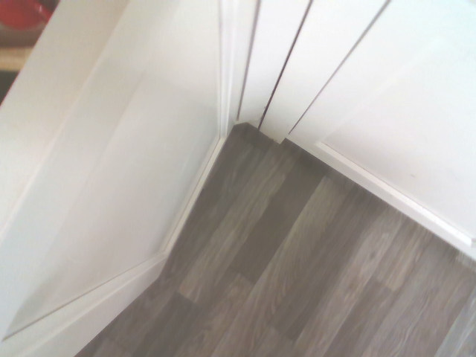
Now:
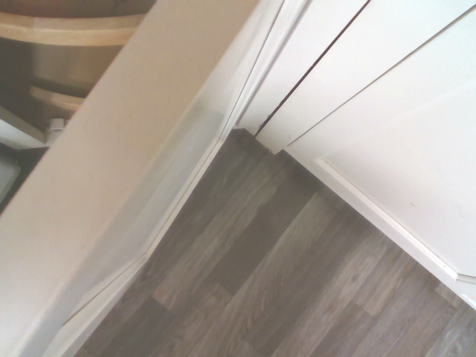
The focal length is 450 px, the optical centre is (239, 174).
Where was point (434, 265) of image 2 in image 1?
[448, 233]
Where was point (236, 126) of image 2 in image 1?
[237, 120]
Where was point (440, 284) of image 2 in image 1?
[460, 252]
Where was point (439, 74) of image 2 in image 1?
[396, 47]
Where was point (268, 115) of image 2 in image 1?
[265, 107]
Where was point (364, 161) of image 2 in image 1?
[358, 140]
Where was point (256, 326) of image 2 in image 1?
[281, 311]
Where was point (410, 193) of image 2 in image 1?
[406, 165]
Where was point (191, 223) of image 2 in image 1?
[207, 219]
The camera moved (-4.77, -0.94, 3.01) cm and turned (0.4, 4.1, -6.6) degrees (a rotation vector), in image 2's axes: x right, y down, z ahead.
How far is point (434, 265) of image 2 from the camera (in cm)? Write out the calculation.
Match in image 1: (448, 233)
Lens distortion: small
Without the rotation = (448, 233) rotated by (-0.4, -4.1, 6.6) degrees = (402, 256)
Shift in x = 402 - 434 = -32 px
Pixels from centre = 402 - 239 = 163 px
Depth = (focal length · move right - pixels from centre · move ahead) / shift = (450 · (-4.77) - 163 · 3.01) / (-32) = (-2146.5 - 490.63) / (-32) = -2637.13 / (-32) = 82.4 cm
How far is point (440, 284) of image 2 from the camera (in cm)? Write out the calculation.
Match in image 1: (460, 252)
Lens distortion: small
Without the rotation = (460, 252) rotated by (-0.4, -4.1, 6.6) degrees = (412, 275)
Shift in x = 412 - 440 = -28 px
Pixels from centre = 412 - 239 = 173 px
Depth = (focal length · move right - pixels from centre · move ahead) / shift = (450 · (-4.77) - 173 · 3.01) / (-28) = (-2146.5 - 520.73) / (-28) = -2667.23 / (-28) = 95.3 cm
